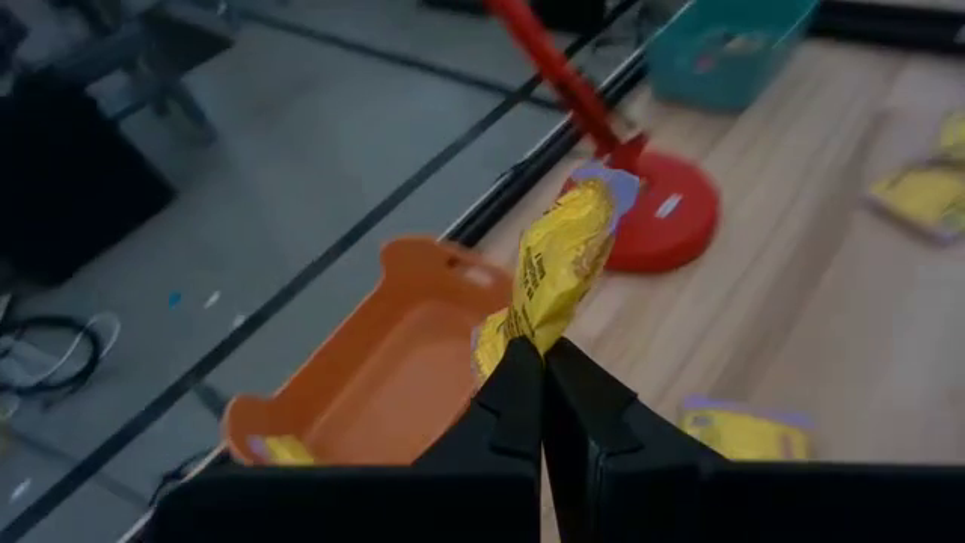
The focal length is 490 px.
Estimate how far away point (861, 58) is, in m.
0.560
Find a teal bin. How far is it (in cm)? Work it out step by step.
Position in the image: (691, 77)
Opposite edges: (649, 55), (787, 55)
Size in pixels = 787 - 649 = 138 px
Actual size ≈ 14.6 cm
Depth = focal length * actual size / size in pixels = 490 * 14.6 / 138 = 51.8 cm
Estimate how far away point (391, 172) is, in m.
1.995
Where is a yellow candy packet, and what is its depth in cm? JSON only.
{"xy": [567, 240], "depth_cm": 10.3}
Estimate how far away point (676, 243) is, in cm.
41.5
